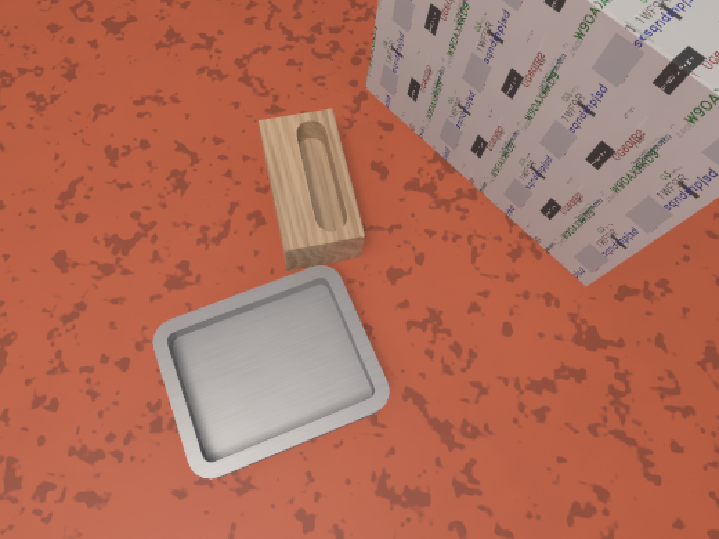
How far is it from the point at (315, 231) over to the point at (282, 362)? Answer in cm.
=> Approximately 7 centimeters.
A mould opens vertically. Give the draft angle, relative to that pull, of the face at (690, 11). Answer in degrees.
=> Approximately 90°.
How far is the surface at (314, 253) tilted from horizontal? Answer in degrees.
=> Approximately 90°.
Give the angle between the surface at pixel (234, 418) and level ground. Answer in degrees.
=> Approximately 0°.
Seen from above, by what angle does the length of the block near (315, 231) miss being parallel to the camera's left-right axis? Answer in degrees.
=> Approximately 77°.
